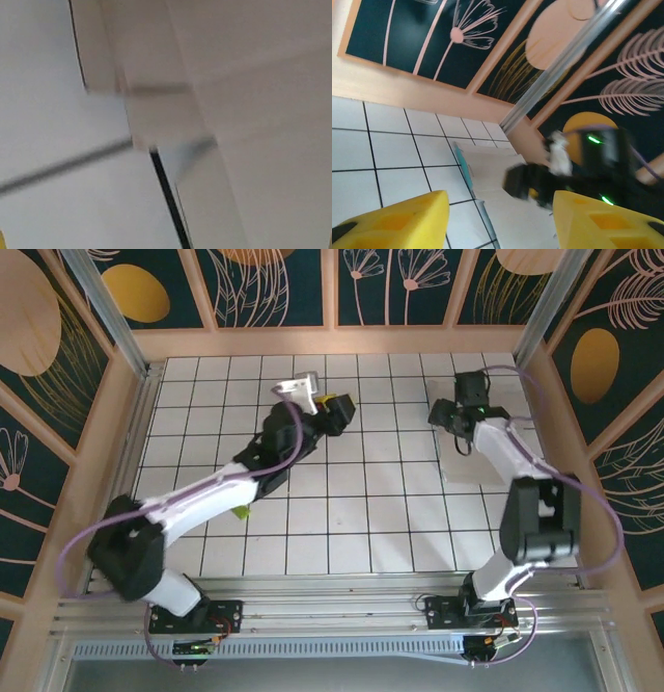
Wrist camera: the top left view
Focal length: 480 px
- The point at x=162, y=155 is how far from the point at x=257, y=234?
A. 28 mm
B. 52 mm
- B
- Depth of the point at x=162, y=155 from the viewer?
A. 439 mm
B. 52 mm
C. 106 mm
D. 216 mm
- D
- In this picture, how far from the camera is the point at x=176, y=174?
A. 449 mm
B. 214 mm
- B
